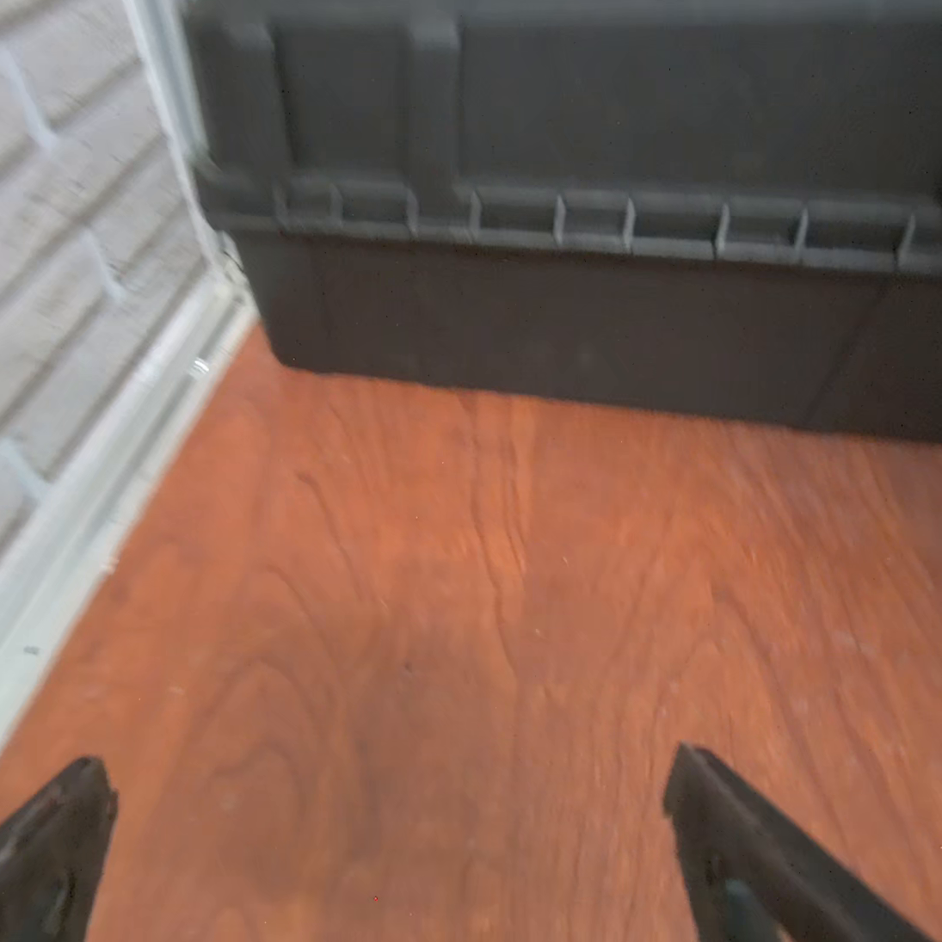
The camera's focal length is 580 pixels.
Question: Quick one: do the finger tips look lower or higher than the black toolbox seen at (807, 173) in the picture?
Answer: lower

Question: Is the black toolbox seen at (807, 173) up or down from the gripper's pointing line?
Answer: up

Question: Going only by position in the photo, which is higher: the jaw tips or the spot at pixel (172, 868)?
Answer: the jaw tips

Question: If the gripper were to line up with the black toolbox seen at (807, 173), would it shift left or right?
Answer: right

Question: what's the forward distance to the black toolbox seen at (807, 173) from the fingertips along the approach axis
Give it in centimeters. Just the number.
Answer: 14.5

